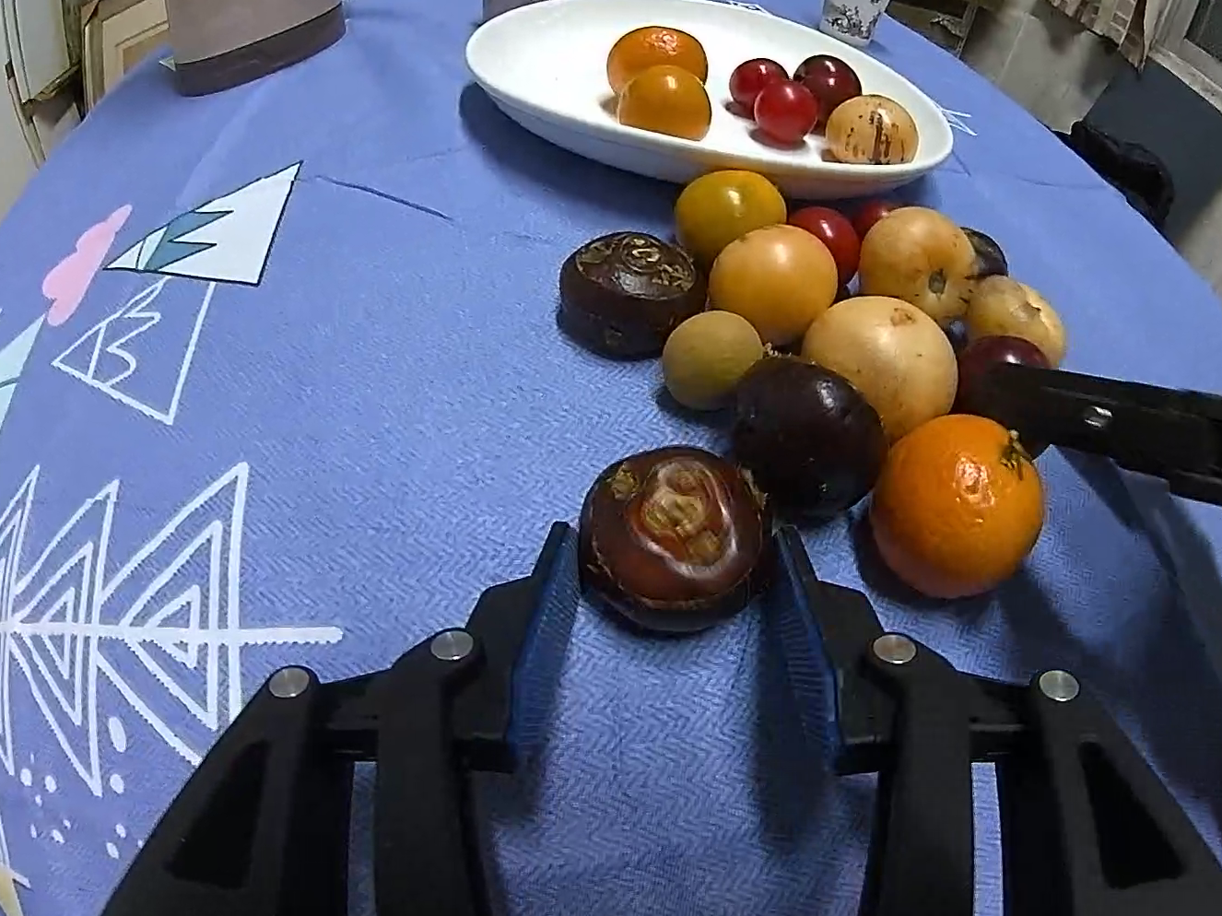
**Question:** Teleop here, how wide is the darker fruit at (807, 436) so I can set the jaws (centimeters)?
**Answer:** 3.0

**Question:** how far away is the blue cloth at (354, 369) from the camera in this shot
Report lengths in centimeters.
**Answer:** 14.6

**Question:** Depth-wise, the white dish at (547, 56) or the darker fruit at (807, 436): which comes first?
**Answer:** darker fruit

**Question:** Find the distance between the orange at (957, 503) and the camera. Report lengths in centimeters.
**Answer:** 11.1

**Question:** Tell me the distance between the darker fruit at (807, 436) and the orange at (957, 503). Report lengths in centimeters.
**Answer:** 3.7

